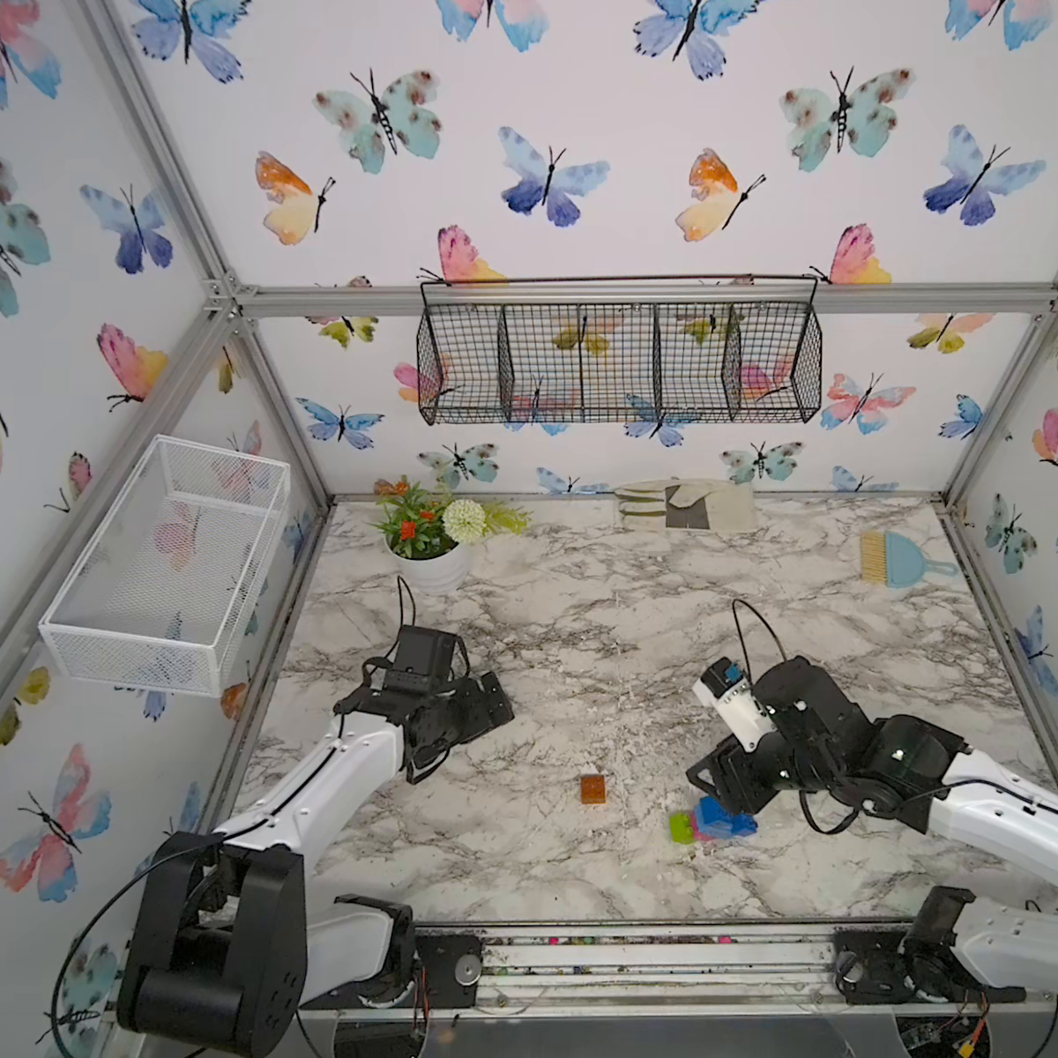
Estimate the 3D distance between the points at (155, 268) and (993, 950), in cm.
119.1
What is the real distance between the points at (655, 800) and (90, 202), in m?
0.97
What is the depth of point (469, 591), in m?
1.10
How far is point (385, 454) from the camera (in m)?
1.19
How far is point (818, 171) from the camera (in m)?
0.85
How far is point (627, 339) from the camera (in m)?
0.98
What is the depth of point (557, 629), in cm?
105.1
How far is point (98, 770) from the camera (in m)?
0.73
